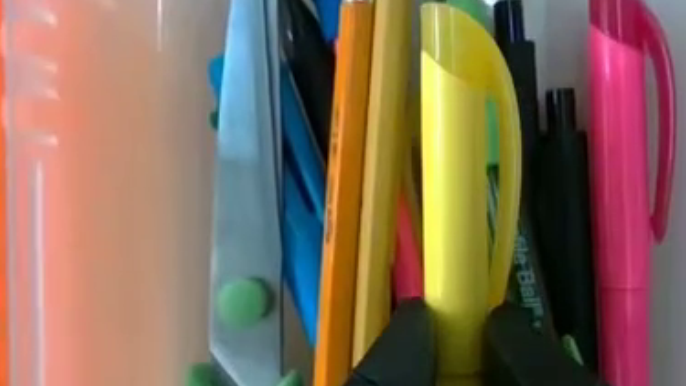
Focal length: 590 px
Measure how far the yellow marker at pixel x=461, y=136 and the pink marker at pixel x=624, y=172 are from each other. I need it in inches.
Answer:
Just about 1.6 in.
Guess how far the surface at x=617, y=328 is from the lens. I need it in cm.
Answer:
Approximately 10.9 cm.
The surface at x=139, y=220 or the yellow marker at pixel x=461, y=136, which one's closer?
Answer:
The yellow marker at pixel x=461, y=136 is closer.
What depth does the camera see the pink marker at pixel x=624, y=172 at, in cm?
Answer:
It's about 10.9 cm away.
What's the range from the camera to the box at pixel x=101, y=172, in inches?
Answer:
About 5.6 in from the camera.
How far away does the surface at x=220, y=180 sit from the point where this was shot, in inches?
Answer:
Looks like 4.8 in.
